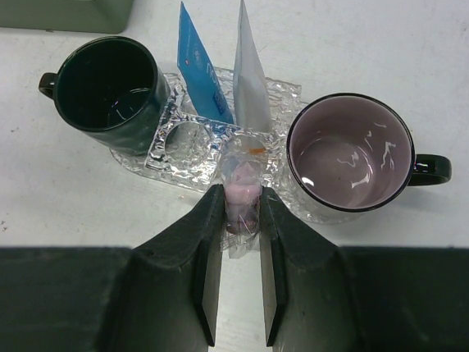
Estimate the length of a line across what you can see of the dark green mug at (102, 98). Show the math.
True size ≈ 8.7 cm
Opposite edges: (84, 132), (136, 41)
Size in pixels = √((136 - 84)² + (132 - 41)²) = 105 px
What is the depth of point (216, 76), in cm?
23.6
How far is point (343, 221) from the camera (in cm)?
30.0
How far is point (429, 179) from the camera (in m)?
0.24
